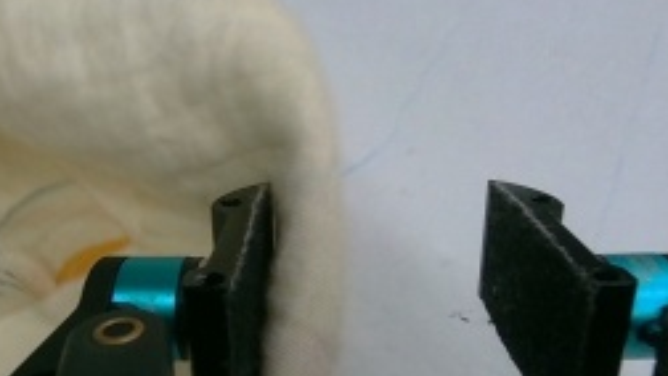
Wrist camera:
Camera-to-spot at pixel 123,361 range?
[A] 0.06 m
[B] 0.09 m
A
what is distance of the spot at pixel 600,292 to the camera
[A] 0.12 m
[B] 0.07 m
B
The spot at pixel 189,271 closer than 0.06 m to the lens?
[A] No
[B] Yes
A
If I'm looking through this camera, how far away is the spot at pixel 425,64?
[A] 0.43 m
[B] 0.21 m
[C] 0.89 m
[D] 1.83 m
B
The spot at pixel 388,117 or the spot at pixel 200,215: which one is nearer the camera?
[A] the spot at pixel 200,215
[B] the spot at pixel 388,117
A
Looking at this photo, what's the depth of the spot at pixel 383,289?
[A] 0.08 m
[B] 0.16 m
[C] 0.33 m
B
How far are the spot at pixel 200,215 and the spot at pixel 123,361 from each other?
[A] 0.02 m
[B] 0.04 m
[C] 0.09 m
C
